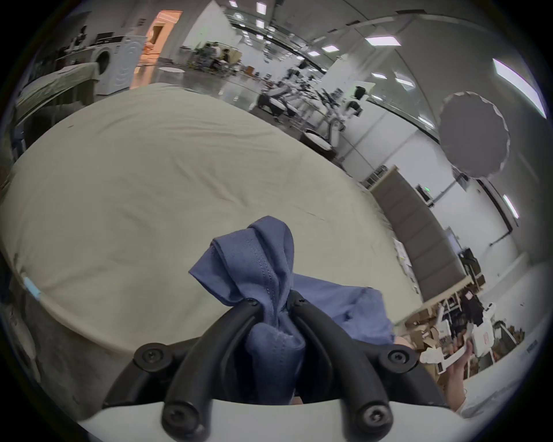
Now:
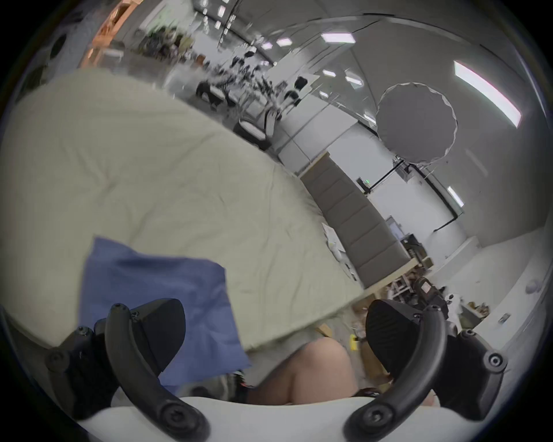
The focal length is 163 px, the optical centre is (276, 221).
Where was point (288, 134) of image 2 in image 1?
[350, 143]
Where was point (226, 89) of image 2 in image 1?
[284, 99]
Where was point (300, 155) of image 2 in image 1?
[364, 164]
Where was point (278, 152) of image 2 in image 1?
[341, 160]
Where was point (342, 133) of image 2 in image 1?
[404, 141]
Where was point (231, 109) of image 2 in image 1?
[291, 119]
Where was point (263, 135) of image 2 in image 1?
[329, 146]
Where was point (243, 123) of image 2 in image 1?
[309, 134]
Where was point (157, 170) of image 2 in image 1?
[279, 195]
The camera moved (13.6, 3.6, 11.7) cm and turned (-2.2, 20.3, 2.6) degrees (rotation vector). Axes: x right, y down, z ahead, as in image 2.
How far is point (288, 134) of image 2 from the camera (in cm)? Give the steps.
Match in image 1: (350, 143)
Lens distortion: too large to triangulate
Estimated depth ≈ 361.5 cm
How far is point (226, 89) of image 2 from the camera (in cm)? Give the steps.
Match in image 1: (284, 99)
Lens distortion: too large to triangulate
Estimated depth ≈ 363.7 cm
